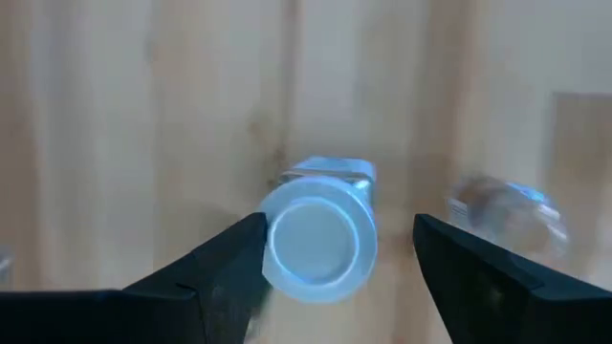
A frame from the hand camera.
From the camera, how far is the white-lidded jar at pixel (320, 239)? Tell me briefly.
Looks like 10.0 cm.
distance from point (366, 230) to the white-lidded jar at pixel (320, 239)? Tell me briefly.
Around 1.5 cm, point to point.
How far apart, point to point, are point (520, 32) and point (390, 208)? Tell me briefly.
Looks like 13.4 cm.
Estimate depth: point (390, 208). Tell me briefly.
20.8 cm from the camera.
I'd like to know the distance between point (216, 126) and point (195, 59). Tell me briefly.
About 4.4 cm apart.
